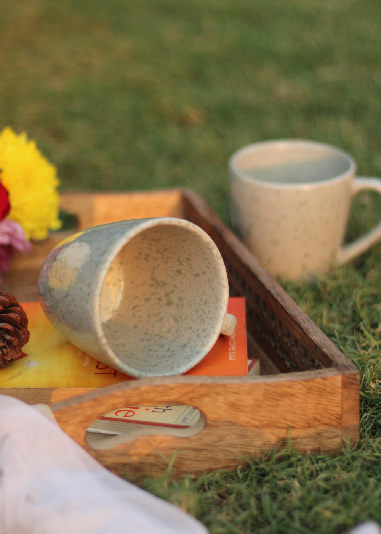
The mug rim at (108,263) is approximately 8 centimetres in width.
